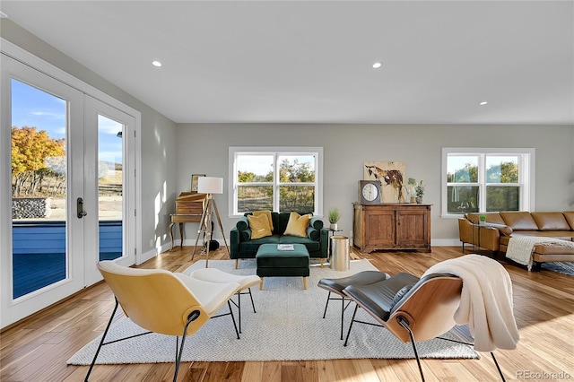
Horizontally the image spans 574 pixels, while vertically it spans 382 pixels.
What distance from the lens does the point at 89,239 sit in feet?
10.3

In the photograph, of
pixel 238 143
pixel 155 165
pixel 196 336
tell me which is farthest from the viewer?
pixel 238 143

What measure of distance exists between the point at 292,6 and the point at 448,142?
197 inches

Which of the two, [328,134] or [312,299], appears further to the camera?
[328,134]

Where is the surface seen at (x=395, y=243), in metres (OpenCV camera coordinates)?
(2.13, 1.02, 5.06)

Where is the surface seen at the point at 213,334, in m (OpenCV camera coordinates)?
(-0.60, 1.19, 2.14)

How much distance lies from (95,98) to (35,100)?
2.61ft

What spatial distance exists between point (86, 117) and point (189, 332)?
295 cm

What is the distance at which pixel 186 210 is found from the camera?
503 centimetres

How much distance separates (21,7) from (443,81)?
4410 millimetres

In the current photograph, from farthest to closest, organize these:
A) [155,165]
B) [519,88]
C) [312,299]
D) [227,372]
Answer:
[155,165]
[519,88]
[312,299]
[227,372]

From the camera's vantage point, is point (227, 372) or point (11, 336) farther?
point (11, 336)

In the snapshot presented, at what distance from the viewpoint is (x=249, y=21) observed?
2219 mm

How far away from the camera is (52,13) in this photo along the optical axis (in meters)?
2.16

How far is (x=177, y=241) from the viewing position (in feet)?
18.2

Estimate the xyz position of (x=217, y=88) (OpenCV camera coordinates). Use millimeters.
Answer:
(-981, -1449, 3656)

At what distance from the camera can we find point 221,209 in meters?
5.63

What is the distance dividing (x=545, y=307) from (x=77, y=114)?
216 inches

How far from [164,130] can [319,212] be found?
141 inches

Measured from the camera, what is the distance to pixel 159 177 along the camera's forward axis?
488 centimetres

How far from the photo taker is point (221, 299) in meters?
1.80

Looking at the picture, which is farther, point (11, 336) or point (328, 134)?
point (328, 134)

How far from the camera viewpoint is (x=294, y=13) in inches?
83.4
